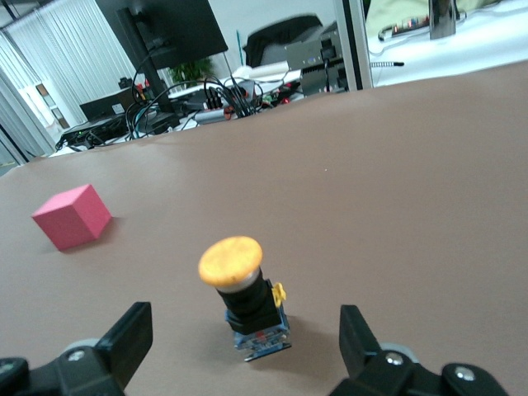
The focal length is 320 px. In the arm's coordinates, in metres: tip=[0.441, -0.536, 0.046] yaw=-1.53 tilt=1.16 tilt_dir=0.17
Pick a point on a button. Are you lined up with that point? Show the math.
Button: pixel (243, 297)
Where the gripper would land if lowered straight down: (276, 382)
Gap right in the picture ~ -0.003 m
Gap up in the picture ~ 0.020 m
Picture right, in the arm's axes = (cos(yaw), sin(yaw)) = (cos(-1.53), sin(-1.53)) = (0.041, -0.999)
Picture up, in the arm's axes = (-sin(yaw), cos(yaw)) = (0.999, 0.041)
Move = gap right * picture right + gap up * picture up = -0.003 * (0.041, -0.999) + 0.020 * (0.999, 0.041) = (0.020, 0.004) m
Target = tip + move = (0.441, -0.536) + (0.020, 0.004) = (0.461, -0.532) m
Distance to move = sqrt(0.020**2 + 0.004**2) = 0.02040 m
Lined up (within 0.02 m)? 0.02040 >= 0.02, so no
